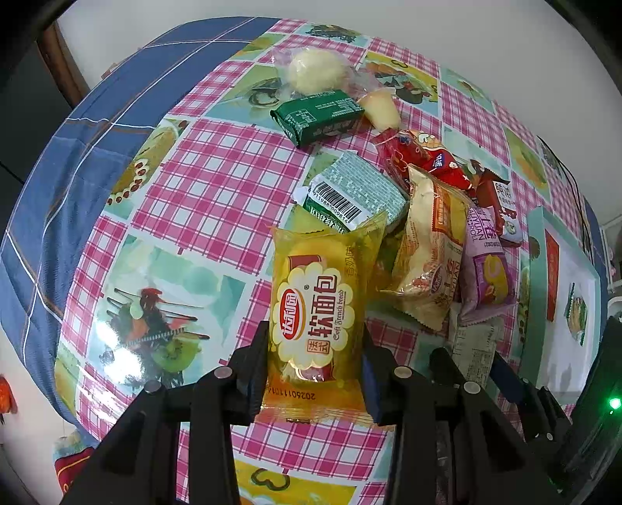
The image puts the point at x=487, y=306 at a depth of 0.143 m.
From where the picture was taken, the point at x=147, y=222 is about 0.159 m away.
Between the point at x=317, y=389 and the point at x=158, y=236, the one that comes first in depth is the point at x=317, y=389.
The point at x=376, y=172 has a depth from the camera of 0.159 m.
